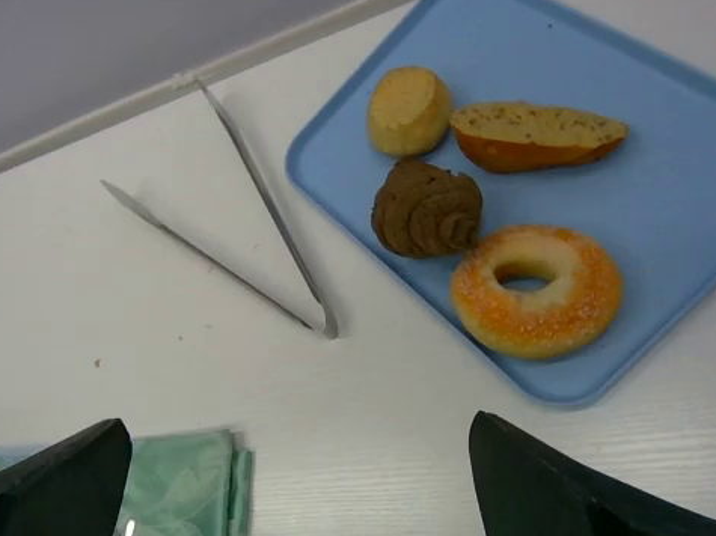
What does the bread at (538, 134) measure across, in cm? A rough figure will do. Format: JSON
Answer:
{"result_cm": 4}
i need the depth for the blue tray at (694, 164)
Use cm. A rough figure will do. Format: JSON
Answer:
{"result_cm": 36}
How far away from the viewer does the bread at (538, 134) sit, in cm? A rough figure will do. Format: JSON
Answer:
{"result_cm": 37}
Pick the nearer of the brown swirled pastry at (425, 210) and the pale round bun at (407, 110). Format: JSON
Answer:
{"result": "brown swirled pastry"}
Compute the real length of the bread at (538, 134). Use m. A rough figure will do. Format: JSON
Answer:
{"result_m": 0.10}
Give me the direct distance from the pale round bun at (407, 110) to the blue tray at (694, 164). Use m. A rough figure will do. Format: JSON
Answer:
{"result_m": 0.18}
